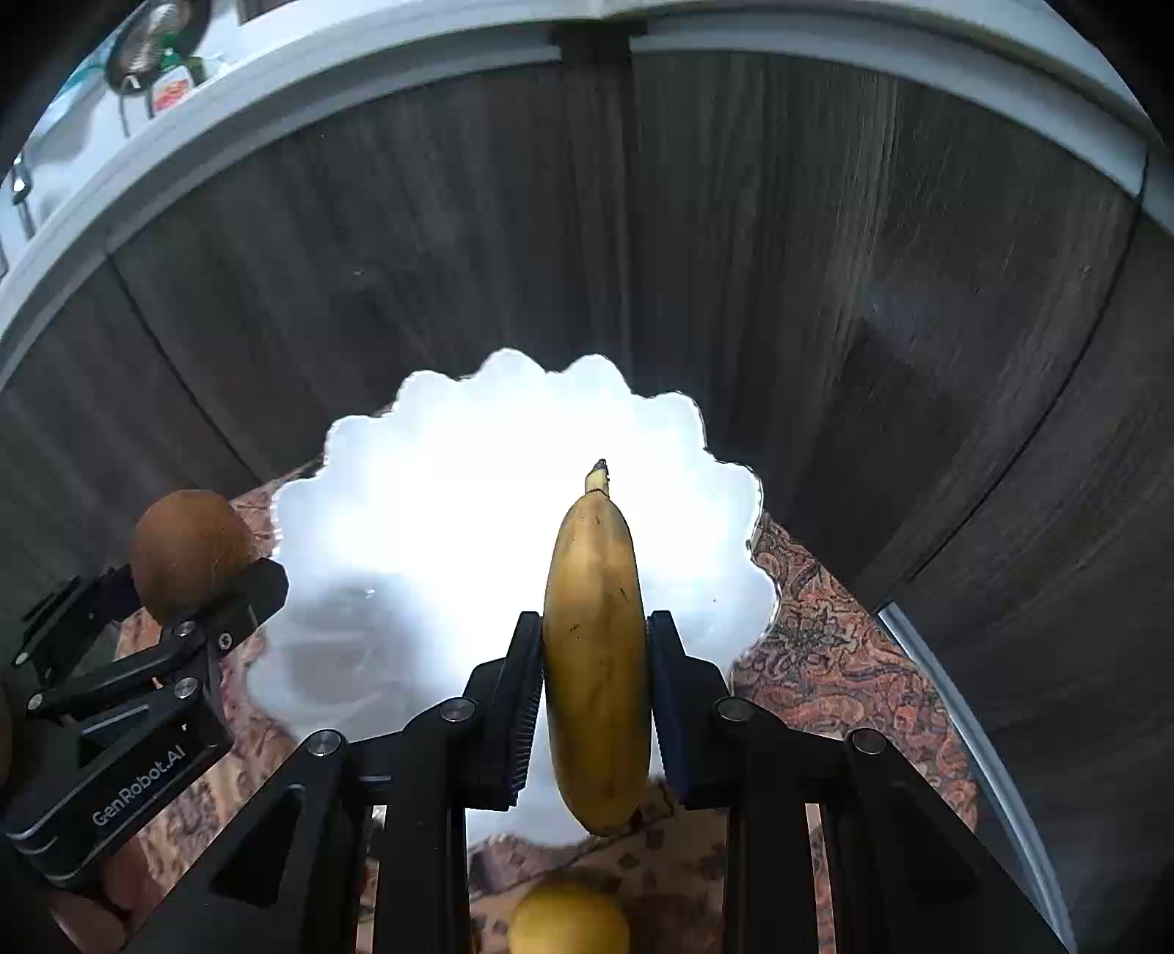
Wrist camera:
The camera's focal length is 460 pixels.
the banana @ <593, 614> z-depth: 10.4 cm
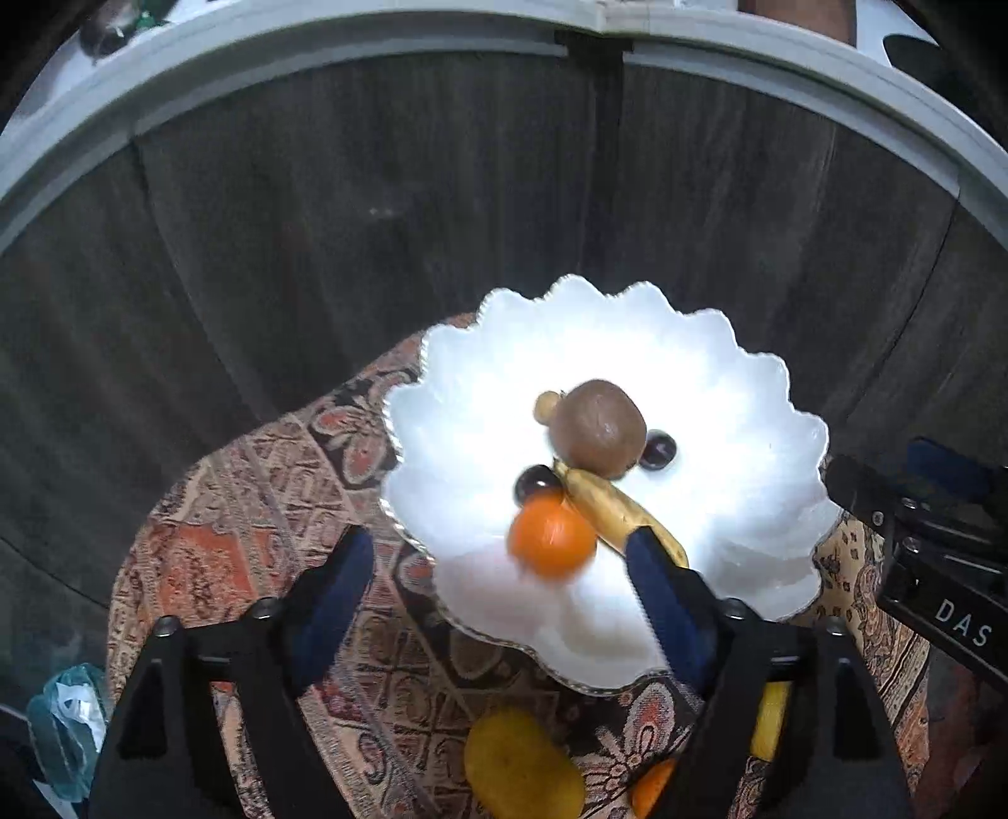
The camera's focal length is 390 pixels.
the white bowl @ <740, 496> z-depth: 23.0 cm
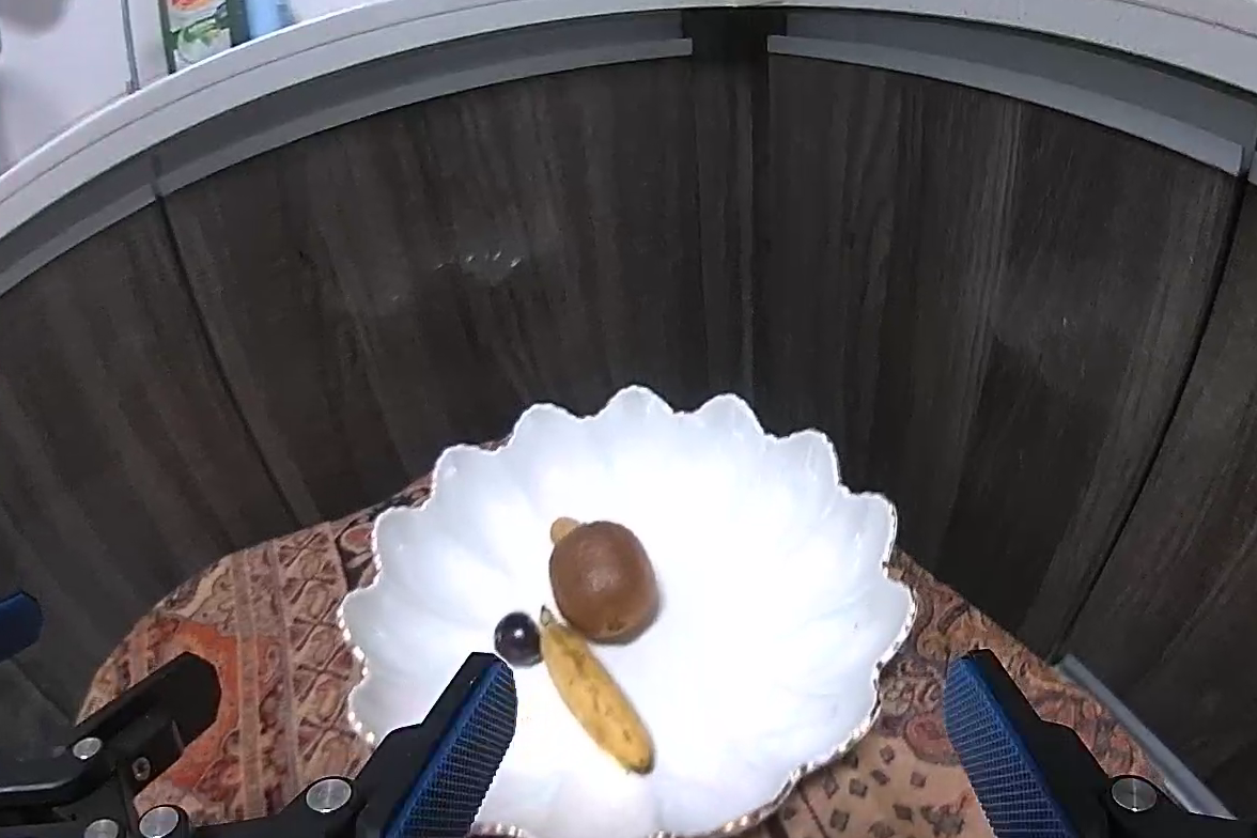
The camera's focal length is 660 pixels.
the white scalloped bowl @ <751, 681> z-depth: 33.0 cm
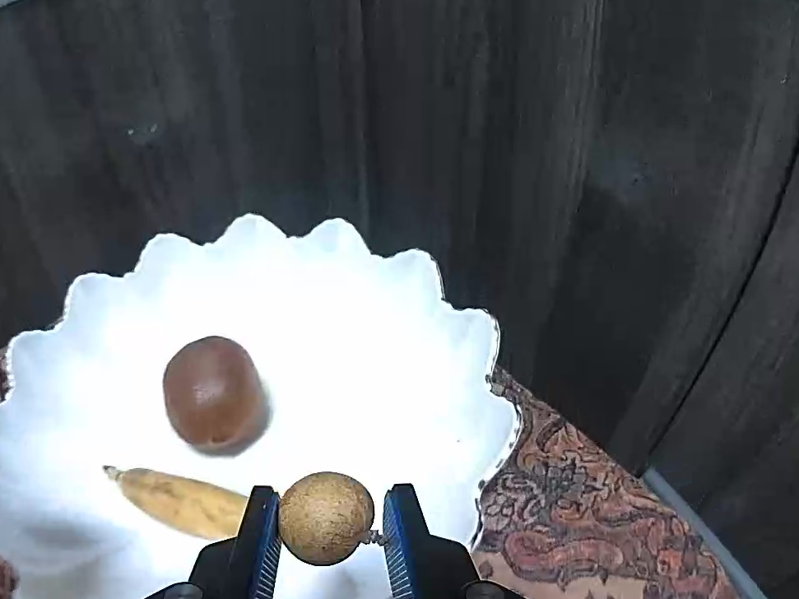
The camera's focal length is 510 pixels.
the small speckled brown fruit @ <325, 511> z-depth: 11.1 cm
